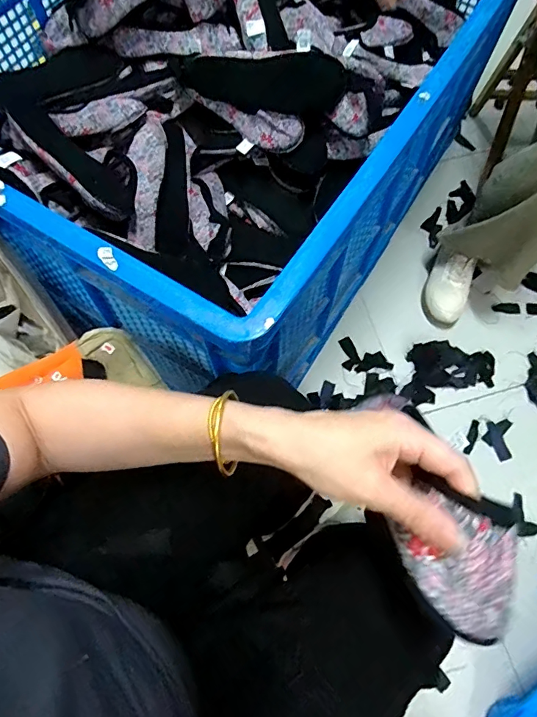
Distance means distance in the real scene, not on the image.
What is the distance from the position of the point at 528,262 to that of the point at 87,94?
0.846m

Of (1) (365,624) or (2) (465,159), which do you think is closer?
(1) (365,624)

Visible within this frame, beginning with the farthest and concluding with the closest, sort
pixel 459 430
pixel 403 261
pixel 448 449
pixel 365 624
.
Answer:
pixel 403 261 → pixel 459 430 → pixel 365 624 → pixel 448 449

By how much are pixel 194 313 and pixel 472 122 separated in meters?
1.211

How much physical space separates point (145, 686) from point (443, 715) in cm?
62.7

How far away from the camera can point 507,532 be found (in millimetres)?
261

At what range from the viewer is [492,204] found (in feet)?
2.710

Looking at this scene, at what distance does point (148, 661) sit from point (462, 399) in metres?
0.771

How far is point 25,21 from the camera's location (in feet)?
2.373

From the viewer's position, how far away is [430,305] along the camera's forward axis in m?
0.982

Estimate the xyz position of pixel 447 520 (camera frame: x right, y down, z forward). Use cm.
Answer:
(10.6, 9.6, 26.4)

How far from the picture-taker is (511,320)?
3.269ft

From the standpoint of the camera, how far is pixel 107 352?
19.47 inches

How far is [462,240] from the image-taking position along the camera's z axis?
89.1 centimetres

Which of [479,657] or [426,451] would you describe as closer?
[426,451]

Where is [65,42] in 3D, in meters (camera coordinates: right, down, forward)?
(-0.346, -0.538, 0.762)

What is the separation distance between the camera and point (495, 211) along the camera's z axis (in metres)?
0.819

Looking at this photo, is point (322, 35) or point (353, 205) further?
point (322, 35)

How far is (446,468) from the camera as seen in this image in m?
0.268

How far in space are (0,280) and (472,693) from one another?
3.137 feet

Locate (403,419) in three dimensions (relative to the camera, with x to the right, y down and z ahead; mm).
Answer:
(82, 37, 272)

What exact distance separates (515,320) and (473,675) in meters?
0.695

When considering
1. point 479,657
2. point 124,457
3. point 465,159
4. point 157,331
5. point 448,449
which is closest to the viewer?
point 448,449
